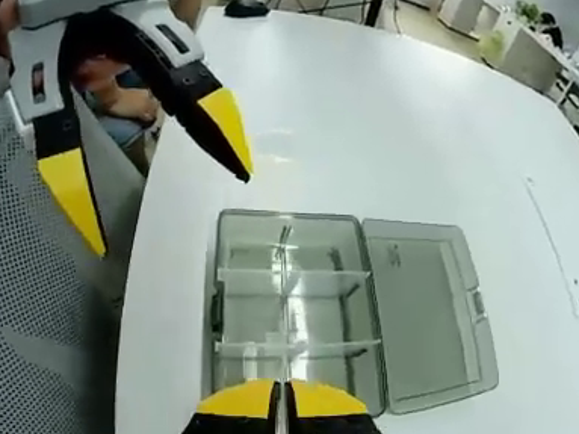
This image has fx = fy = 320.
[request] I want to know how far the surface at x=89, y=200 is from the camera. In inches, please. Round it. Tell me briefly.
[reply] That's 4 in.
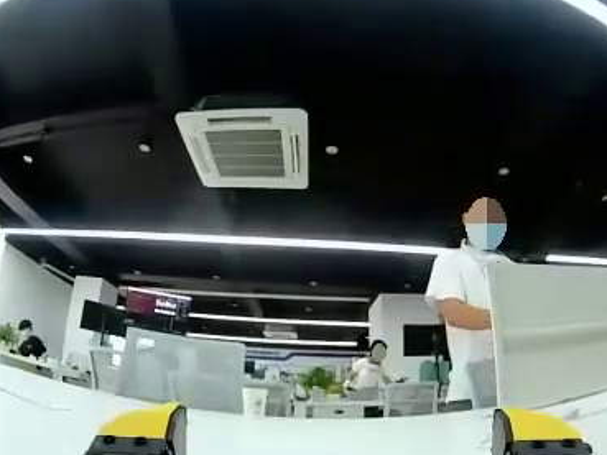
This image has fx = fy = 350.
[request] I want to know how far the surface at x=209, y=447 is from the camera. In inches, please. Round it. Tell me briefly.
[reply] That's 12 in.
